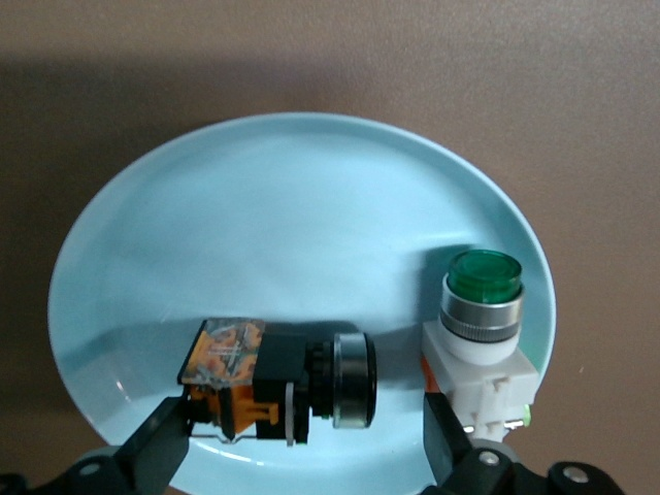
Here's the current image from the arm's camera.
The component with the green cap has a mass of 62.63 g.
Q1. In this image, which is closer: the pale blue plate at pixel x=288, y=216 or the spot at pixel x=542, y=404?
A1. pale blue plate at pixel x=288, y=216

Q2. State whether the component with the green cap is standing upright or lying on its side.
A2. Standing upright

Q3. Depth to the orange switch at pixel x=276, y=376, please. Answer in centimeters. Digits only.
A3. 13.3

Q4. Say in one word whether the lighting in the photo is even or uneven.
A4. Uneven

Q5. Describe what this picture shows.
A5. A pale blue plate on a brown surface holds two push-button-style components, one black and orange and the other white with a green cap, with black gripper fingers at the bottom edge.

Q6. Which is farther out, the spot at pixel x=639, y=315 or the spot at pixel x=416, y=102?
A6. spot at pixel x=639, y=315

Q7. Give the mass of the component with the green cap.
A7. The component with the green cap has a mass of 62.63 g.

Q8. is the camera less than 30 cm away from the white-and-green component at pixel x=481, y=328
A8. Yep.

